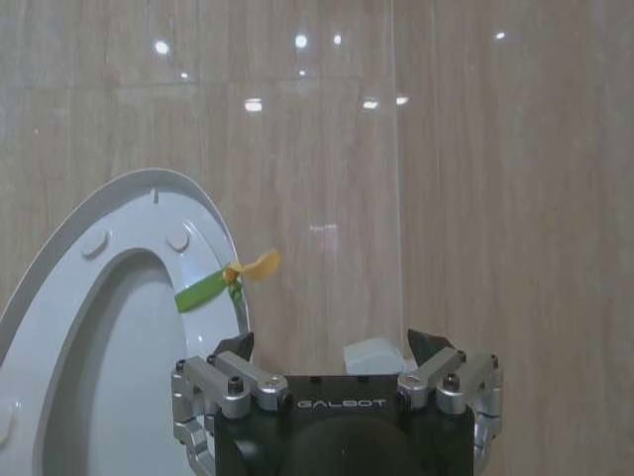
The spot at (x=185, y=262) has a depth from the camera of 47 cm.
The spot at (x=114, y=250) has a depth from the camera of 48 cm.
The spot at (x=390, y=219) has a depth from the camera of 79 cm.
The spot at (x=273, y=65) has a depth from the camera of 77 cm.
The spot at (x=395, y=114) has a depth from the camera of 78 cm.
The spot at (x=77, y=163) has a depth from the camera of 76 cm.
